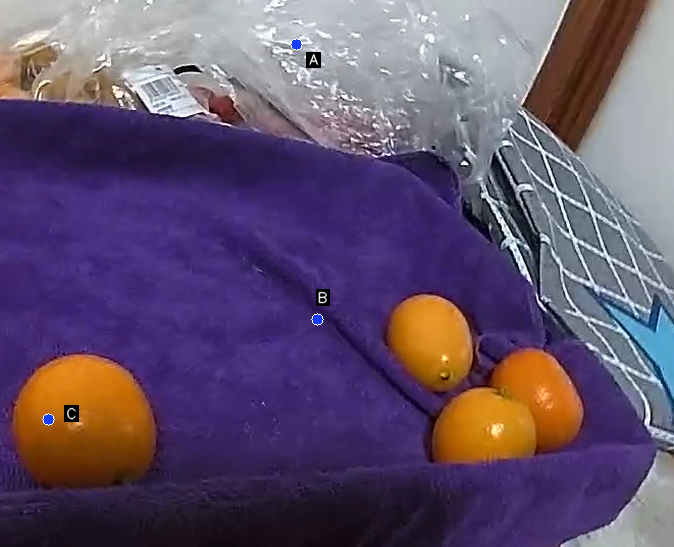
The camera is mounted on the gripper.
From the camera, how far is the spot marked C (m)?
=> 0.117
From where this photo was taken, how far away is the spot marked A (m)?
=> 0.384
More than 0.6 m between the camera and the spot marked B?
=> No.
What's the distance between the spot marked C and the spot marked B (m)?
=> 0.133
